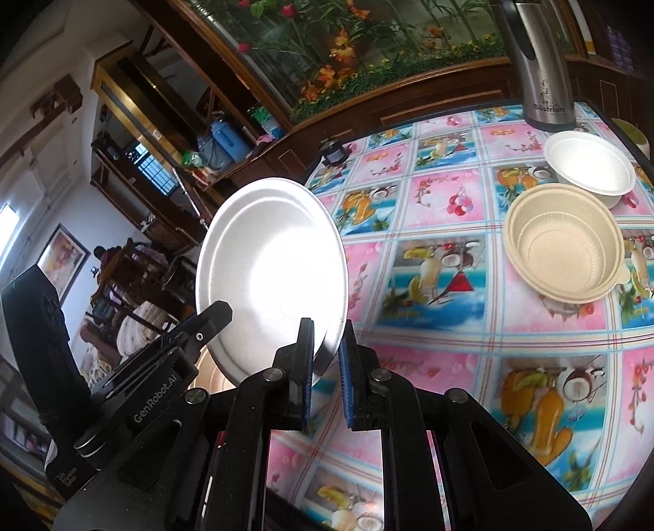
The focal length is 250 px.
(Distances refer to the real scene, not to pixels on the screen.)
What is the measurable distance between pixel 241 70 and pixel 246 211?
148.4 centimetres

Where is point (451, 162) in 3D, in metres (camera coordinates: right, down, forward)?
(0.209, -0.174, 0.352)

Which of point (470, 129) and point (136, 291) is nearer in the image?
point (470, 129)

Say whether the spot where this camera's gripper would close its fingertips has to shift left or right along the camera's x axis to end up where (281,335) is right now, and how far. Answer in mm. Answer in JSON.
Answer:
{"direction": "left", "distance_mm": 31}

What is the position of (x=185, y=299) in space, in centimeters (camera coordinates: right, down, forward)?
(-65.6, 14.3, 107.8)

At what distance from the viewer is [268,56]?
1020 mm

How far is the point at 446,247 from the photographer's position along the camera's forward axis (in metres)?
0.276

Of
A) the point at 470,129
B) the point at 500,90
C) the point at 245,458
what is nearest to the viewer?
the point at 245,458

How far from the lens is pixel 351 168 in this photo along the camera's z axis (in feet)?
1.776

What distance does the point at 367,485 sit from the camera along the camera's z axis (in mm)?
166

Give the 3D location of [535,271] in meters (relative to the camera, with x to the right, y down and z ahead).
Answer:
(0.210, 0.003, 0.187)

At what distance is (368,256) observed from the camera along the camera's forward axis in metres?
0.346

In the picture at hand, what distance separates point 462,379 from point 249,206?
225 mm

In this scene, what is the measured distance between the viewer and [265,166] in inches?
57.12

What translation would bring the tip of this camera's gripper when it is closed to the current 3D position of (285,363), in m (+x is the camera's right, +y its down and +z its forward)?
(-0.016, 0.000, -0.037)

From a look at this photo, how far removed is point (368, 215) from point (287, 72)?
4.096ft

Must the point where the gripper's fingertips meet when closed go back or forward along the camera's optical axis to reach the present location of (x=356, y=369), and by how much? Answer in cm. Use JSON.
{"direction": "back", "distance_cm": 4.4}

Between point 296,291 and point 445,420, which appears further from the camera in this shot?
point 296,291

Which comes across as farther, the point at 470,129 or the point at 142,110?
the point at 142,110

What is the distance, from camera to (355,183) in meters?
0.485

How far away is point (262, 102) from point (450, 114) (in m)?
1.206

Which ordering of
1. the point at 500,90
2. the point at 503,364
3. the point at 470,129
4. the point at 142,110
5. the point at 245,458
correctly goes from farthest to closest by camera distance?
the point at 142,110 > the point at 500,90 > the point at 470,129 > the point at 503,364 > the point at 245,458

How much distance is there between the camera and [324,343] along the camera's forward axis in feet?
0.384

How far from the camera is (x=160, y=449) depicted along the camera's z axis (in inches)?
1.85

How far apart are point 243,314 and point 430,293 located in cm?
19.1

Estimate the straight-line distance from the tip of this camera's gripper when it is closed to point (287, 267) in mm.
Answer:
64

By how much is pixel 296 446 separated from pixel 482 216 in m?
0.347
